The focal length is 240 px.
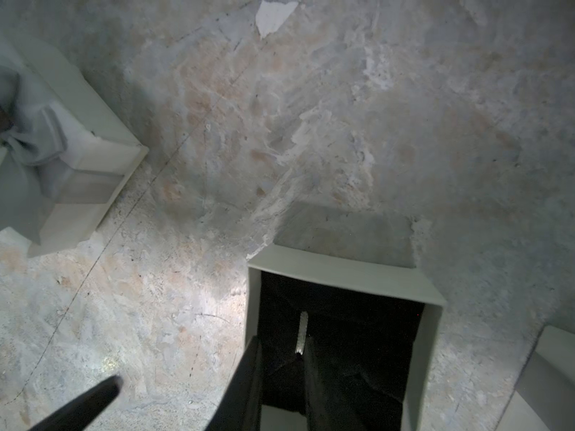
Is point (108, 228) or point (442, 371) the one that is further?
point (108, 228)

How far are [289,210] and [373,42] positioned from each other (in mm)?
81

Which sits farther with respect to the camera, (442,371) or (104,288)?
(104,288)

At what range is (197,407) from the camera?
0.15m

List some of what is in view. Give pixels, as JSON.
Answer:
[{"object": "thin silvery ring", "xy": [302, 330]}, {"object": "box", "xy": [339, 276]}]

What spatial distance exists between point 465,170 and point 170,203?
149 mm

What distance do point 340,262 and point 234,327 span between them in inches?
2.83

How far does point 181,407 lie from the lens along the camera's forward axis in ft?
0.50

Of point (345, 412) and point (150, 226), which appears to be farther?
point (150, 226)

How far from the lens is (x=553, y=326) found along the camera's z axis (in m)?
0.11

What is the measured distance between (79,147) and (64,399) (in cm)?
18.4

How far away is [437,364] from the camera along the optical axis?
0.390ft

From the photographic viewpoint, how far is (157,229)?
0.468 feet

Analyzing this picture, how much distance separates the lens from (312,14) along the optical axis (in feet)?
0.37

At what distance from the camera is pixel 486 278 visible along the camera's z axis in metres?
0.11

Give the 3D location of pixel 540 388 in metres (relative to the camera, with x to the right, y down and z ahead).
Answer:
(0.103, 0.066, 0.103)

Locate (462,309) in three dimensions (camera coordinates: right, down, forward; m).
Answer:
(0.080, 0.040, 0.114)

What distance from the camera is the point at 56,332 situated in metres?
0.17
